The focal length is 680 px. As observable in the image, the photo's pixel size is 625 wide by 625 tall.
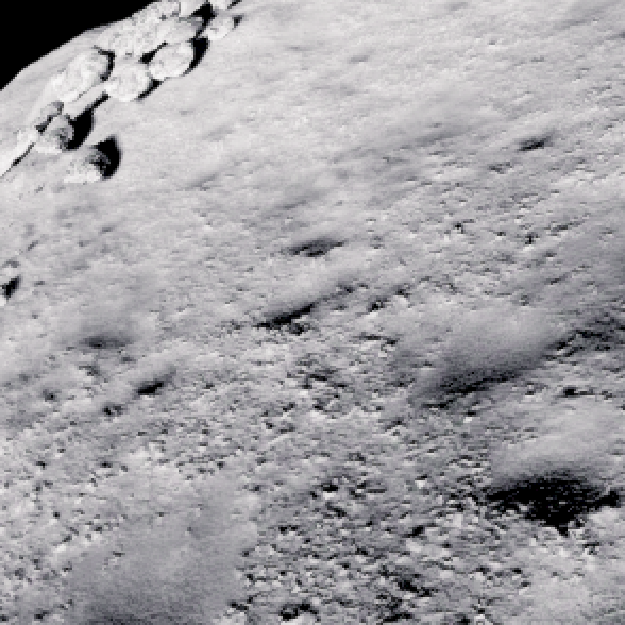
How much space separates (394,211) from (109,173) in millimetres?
6123

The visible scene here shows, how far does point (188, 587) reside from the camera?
13.2 ft

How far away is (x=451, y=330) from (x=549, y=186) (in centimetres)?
177

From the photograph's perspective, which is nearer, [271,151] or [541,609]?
[541,609]

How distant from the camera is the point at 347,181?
25.2 feet

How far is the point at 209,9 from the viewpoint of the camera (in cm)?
1553

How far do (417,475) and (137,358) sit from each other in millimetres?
3711

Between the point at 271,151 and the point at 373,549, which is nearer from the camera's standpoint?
the point at 373,549

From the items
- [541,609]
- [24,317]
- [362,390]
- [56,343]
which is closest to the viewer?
[541,609]

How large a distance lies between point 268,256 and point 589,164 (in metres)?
3.22

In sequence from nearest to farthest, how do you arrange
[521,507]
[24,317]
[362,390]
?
[521,507] < [362,390] < [24,317]

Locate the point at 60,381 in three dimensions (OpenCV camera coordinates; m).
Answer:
(-2.40, 0.72, 7.09)

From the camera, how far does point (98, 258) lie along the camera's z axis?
9.18 metres

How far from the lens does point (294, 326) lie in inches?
232

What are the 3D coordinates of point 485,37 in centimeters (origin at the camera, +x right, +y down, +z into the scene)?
(224, -342, 876)

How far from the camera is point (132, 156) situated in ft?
37.1

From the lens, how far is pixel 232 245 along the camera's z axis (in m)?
7.75

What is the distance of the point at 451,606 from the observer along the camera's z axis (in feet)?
9.69

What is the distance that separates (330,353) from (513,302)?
1.48 metres

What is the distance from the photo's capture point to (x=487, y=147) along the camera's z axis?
6.72 m

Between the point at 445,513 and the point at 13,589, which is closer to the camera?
the point at 445,513

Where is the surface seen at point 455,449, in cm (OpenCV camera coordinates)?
(84, 80, 380)

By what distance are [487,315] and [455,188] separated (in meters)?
2.06
